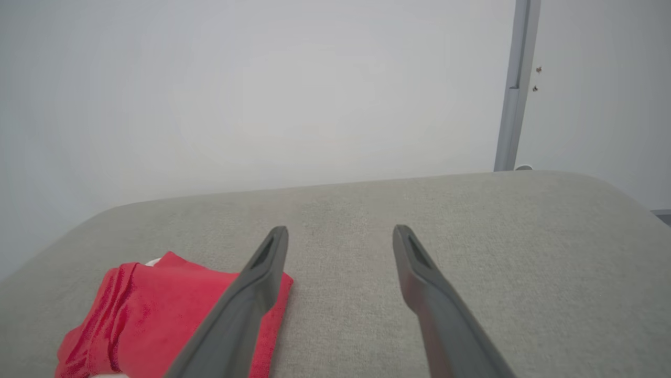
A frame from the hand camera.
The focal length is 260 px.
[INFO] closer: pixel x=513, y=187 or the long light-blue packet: not in this picture
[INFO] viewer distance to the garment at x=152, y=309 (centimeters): 24.5
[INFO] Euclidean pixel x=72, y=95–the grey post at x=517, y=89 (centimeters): 111.3
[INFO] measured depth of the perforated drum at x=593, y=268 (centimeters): perforated drum not found
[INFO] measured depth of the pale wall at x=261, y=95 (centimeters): 59.6
